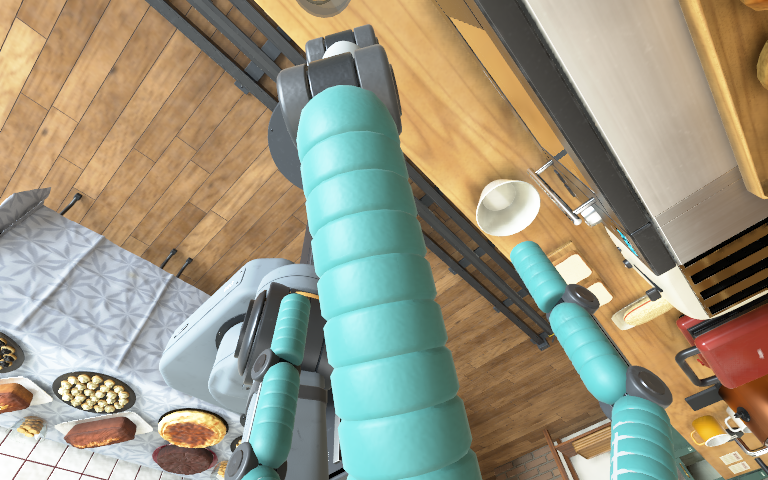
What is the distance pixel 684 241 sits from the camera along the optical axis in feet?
1.68

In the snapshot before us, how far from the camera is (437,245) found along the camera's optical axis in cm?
194.7

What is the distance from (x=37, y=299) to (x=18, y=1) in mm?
1013

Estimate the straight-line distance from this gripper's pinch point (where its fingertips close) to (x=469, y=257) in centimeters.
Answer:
190.0

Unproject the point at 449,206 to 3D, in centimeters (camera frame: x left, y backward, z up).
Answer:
(-32.2, -180.3, 16.5)

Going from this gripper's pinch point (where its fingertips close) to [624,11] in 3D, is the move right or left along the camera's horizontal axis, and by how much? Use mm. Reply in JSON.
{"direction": "right", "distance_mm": 219}

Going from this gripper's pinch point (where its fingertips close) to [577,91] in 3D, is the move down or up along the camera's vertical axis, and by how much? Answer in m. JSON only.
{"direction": "up", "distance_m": 0.146}

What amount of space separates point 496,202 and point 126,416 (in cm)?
161.6

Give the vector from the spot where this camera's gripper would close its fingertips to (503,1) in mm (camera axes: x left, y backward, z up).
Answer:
(-103, -154, 206)

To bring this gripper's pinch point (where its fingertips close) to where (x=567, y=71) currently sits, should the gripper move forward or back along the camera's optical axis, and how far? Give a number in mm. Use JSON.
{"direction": "forward", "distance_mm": 192}

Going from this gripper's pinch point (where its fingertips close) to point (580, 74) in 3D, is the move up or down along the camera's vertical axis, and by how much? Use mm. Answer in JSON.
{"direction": "up", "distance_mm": 159}

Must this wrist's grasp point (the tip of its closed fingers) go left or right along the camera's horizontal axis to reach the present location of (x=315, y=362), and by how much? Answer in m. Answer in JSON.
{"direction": "left", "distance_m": 0.071}

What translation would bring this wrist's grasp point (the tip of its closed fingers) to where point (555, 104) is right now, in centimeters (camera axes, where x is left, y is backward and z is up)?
(-17.7, -21.2, 13.5)

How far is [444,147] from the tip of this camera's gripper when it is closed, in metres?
0.57

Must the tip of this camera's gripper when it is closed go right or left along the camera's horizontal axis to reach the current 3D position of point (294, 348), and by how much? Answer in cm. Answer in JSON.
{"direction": "left", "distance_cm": 4.6}

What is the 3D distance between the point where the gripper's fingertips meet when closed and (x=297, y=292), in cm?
23.9

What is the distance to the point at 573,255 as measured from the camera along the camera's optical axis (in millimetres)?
865

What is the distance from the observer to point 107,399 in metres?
1.36

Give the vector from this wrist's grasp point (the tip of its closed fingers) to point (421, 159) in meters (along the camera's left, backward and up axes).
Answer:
(-0.069, -0.546, 0.150)

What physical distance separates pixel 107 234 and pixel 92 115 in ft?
1.97
